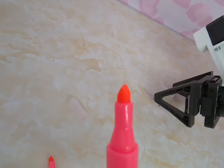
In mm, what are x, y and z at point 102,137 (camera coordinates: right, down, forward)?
(-15, 83, 254)

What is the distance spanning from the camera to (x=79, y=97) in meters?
0.28

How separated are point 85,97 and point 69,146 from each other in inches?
3.32

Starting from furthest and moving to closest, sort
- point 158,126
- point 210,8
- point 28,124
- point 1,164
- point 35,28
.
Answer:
point 210,8, point 35,28, point 158,126, point 28,124, point 1,164

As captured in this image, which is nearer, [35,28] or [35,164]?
[35,164]

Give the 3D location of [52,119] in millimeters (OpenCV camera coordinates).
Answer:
(-92, 52, 248)

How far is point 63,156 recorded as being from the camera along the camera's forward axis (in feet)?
0.73

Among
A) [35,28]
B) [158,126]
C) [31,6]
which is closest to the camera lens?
[158,126]

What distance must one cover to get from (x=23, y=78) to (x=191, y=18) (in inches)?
17.79

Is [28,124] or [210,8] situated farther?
[210,8]

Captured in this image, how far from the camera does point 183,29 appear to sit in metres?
0.49

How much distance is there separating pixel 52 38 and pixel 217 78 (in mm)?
299

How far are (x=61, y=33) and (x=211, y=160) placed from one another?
38.5 centimetres

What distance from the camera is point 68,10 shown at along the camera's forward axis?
0.38 meters

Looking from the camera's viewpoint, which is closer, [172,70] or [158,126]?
[158,126]

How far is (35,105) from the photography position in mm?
251

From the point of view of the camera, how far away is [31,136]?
0.745 ft

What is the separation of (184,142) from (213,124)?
0.09 metres

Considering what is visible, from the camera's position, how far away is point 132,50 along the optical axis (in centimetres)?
37.9

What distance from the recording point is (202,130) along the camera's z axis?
1.057ft

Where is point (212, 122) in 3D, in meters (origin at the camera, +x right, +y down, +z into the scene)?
(0.150, 0.054, 0.222)

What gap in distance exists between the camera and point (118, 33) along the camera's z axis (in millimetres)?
393

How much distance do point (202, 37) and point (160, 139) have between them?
0.17 metres
